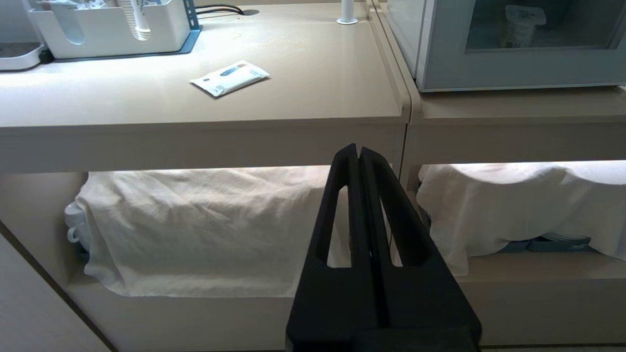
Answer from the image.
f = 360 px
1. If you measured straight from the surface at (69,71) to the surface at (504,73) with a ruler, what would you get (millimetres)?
roughly 856 millimeters
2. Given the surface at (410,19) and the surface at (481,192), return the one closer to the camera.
the surface at (410,19)
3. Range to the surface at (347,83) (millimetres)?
roughly 678 millimeters
